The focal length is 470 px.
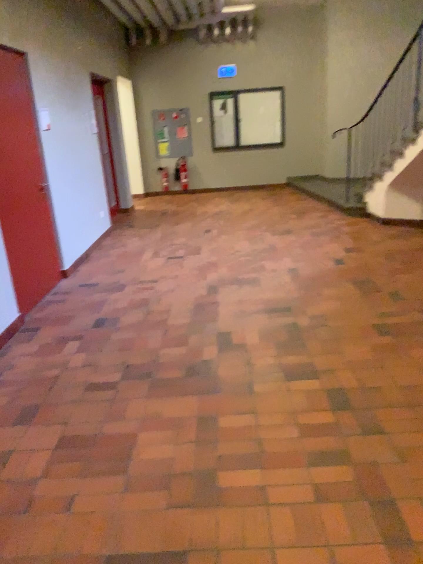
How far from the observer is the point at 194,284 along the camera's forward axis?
4.50m

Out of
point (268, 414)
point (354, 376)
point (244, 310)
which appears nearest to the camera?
point (268, 414)

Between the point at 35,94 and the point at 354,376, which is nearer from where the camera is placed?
the point at 354,376

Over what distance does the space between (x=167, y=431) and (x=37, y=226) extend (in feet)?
8.90

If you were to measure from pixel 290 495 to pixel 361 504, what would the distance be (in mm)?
277

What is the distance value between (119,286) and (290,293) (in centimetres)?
166

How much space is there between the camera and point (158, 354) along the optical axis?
3195 mm

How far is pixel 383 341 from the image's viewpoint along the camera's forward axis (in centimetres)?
317

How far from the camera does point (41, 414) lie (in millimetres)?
2590

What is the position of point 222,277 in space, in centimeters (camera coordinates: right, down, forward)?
(12, 2, 463)

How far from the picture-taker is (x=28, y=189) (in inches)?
167

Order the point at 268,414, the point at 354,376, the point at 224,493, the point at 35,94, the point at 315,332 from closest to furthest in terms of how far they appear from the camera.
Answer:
the point at 224,493, the point at 268,414, the point at 354,376, the point at 315,332, the point at 35,94

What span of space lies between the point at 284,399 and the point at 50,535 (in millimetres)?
1337

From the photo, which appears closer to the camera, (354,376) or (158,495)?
(158,495)

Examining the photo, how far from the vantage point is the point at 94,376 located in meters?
2.95

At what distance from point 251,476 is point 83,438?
88cm

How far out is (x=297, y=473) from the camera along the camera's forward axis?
6.70 feet

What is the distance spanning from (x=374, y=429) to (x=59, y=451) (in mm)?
1544

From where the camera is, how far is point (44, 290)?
4406 mm

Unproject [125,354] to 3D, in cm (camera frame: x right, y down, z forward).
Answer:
(-58, 54, 322)

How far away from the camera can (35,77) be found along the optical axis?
4.71 metres

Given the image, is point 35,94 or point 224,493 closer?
point 224,493

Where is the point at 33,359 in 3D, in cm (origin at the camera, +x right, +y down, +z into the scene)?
(-123, 58, 323)
